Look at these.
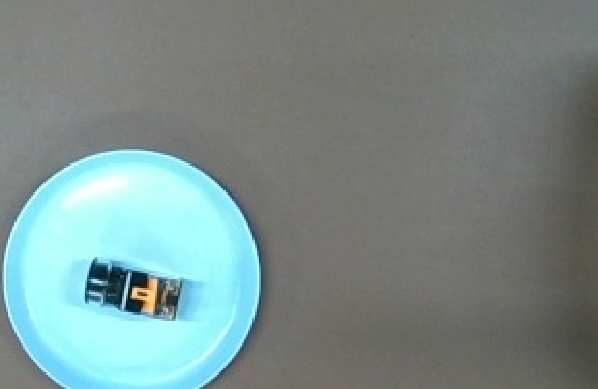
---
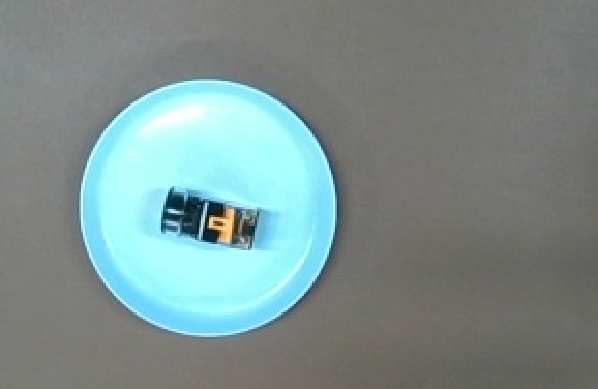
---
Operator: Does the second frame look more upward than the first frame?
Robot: no
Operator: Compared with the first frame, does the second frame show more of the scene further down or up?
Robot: down
